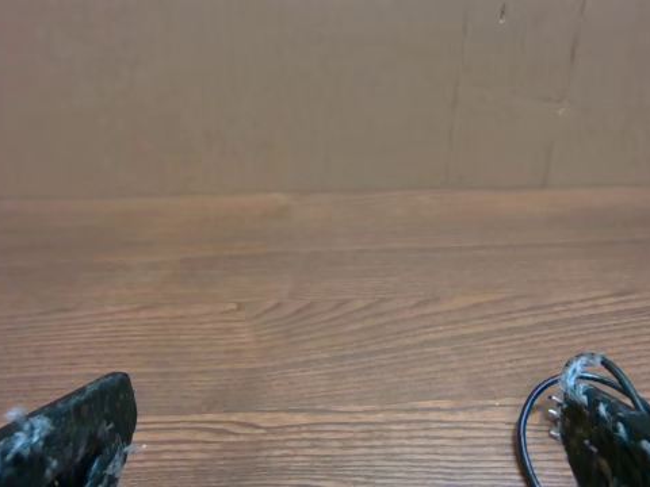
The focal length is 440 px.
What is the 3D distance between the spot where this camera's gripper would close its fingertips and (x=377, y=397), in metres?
0.224

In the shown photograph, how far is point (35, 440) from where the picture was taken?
0.069m

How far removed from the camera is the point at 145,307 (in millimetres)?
407

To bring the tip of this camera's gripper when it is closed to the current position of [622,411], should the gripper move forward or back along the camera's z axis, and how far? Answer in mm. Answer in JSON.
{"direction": "back", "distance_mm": 21}

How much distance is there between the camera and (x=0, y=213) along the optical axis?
23.66 inches

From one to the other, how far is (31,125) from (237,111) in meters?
0.266

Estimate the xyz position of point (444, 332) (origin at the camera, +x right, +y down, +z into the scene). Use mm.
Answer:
(100, 74, 359)

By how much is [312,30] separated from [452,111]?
205 millimetres

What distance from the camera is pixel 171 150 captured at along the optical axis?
1.974 feet

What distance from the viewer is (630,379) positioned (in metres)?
0.304

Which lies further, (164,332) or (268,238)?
(268,238)

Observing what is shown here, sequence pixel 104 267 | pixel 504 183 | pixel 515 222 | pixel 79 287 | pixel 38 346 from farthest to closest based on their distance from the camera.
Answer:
pixel 504 183
pixel 515 222
pixel 104 267
pixel 79 287
pixel 38 346

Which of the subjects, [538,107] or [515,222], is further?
[538,107]

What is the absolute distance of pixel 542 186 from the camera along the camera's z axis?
0.614 m

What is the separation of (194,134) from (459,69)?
0.352m

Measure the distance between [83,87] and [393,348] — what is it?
0.499 meters

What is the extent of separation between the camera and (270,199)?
1.981 feet

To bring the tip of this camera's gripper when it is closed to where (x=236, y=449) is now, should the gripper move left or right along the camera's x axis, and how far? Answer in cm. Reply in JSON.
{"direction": "left", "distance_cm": 6.0}

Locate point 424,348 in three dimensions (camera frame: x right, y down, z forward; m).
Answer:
(0.079, 0.083, 0.343)

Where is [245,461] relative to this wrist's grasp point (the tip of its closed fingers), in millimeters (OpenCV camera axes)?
(-53, 98, 173)

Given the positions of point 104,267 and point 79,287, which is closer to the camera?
point 79,287

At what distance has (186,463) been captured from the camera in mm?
270

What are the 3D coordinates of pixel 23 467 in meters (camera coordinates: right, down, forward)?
(-0.044, 0.033, 0.067)

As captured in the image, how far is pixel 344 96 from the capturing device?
0.562 m

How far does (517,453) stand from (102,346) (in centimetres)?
31.8

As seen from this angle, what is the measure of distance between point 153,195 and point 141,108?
0.390ft

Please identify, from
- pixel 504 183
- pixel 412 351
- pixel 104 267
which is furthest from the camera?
pixel 504 183
